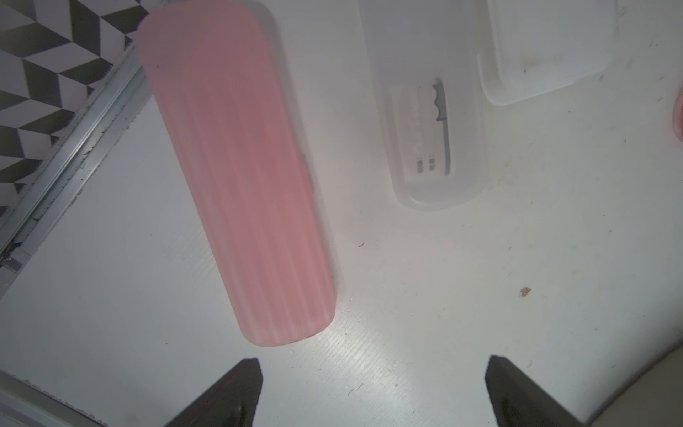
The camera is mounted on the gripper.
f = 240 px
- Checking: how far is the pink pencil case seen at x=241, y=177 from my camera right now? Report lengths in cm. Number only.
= 18.9
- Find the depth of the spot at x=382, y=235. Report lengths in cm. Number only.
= 20.9
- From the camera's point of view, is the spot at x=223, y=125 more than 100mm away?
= Yes
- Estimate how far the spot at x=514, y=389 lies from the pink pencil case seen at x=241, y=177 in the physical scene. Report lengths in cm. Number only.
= 19.5
